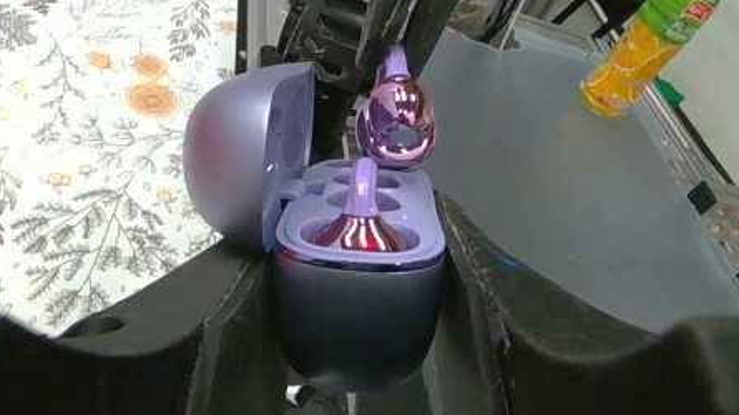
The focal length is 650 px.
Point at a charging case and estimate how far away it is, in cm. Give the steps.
Pixel: (354, 311)
Edge pixels: (241, 75), (418, 368)
Apparent span = sqrt((418 - 241)^2 + (368 - 75)^2) = 342 px
Real span: about 5.3 cm
Distance from the camera = focal length * real span / apparent span = 650 * 5.3 / 342 = 10.1 cm
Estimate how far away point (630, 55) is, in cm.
73.5
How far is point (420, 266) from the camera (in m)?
0.094
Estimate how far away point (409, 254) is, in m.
0.094
